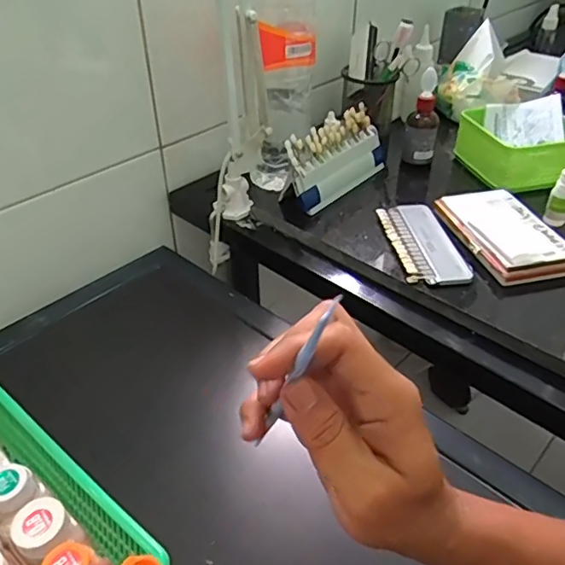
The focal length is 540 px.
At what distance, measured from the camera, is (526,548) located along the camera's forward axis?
30.7 cm

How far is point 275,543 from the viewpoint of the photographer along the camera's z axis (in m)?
0.56

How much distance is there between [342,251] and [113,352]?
0.28m

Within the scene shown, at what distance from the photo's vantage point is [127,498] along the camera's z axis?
56.9 cm

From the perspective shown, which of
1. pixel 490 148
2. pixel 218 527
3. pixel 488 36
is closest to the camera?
pixel 218 527

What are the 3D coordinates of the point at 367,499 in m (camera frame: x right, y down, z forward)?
(0.041, 0.105, 0.264)

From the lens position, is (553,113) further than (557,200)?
Yes

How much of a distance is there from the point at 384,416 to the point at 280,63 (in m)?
0.50

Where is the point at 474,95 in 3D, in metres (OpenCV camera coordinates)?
(0.304, -0.296, 0.861)

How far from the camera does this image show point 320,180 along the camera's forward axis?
2.167ft

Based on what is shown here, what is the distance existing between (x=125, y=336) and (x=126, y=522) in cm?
26.4

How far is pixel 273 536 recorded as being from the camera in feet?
1.83

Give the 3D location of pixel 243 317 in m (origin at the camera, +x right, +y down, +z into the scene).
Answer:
(-0.044, 0.039, 0.619)

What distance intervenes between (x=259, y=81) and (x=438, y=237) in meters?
0.27

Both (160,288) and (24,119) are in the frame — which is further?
(24,119)

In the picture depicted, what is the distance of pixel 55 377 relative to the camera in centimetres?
58.6

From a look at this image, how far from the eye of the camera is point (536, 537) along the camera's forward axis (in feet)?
1.03

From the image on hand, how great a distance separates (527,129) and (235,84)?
422 mm

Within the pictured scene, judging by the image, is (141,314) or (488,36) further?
(488,36)

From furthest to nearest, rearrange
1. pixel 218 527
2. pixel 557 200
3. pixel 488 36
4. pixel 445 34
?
1. pixel 445 34
2. pixel 488 36
3. pixel 557 200
4. pixel 218 527

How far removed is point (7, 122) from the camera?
2.885 feet

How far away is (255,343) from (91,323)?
0.18m

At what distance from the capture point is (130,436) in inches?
23.07
